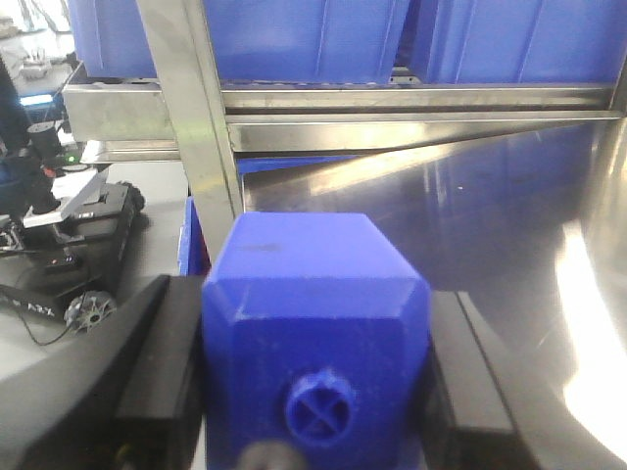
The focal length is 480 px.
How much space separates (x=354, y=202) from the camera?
56.7 cm

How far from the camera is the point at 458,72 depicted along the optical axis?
689 mm

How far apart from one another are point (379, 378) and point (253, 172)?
573 mm

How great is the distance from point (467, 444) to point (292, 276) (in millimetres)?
36

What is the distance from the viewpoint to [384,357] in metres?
0.080

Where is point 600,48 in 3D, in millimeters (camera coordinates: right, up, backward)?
(429, 237, -698)

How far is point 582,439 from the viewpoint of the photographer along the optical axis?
0.218 ft

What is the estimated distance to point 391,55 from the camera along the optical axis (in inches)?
28.14

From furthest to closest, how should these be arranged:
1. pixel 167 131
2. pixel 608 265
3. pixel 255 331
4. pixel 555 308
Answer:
1. pixel 167 131
2. pixel 608 265
3. pixel 555 308
4. pixel 255 331

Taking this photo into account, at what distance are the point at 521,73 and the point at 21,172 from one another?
43.60 inches

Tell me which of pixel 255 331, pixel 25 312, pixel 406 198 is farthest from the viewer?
pixel 25 312

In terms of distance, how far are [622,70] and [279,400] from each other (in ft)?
2.544

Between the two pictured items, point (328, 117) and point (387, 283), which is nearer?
point (387, 283)

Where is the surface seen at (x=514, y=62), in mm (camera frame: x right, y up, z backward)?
(304, 215, -693)

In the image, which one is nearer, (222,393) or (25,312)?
(222,393)

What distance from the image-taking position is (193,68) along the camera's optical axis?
535 mm

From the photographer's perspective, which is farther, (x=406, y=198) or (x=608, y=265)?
(x=406, y=198)

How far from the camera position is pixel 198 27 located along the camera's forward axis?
0.515 meters

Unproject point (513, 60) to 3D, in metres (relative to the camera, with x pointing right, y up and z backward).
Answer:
(0.302, 0.217, -0.691)

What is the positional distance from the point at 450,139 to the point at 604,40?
0.881 ft

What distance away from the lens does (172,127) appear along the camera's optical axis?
0.569 meters

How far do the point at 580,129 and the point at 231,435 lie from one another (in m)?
0.735

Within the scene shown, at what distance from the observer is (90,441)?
2.53 inches
